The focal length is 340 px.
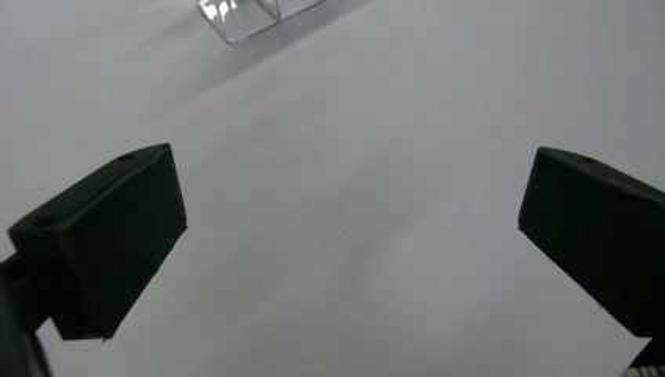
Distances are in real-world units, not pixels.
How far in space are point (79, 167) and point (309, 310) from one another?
0.16 meters

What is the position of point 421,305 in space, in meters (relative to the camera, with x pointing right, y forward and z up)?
(0.046, 0.176, -0.060)

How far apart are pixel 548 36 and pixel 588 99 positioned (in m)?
0.06

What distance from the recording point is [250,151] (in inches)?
8.38

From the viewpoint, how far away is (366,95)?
0.23 metres

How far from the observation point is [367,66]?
9.69 inches

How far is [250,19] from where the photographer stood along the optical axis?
0.812 ft

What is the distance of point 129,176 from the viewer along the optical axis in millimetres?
70

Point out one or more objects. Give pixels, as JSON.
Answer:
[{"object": "clear box", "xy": [251, 16]}]

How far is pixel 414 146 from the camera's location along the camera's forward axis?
0.22m

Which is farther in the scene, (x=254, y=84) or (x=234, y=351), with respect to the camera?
(x=254, y=84)

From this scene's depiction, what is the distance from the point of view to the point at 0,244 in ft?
0.60

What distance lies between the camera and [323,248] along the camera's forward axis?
18.7 centimetres

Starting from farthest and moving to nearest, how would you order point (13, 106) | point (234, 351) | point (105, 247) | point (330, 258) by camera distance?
point (13, 106)
point (330, 258)
point (234, 351)
point (105, 247)

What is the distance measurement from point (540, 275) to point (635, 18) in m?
0.25

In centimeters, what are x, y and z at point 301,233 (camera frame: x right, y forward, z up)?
(-1.7, 19.0, -2.5)

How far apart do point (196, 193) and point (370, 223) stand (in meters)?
0.10

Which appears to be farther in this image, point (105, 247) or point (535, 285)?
point (535, 285)
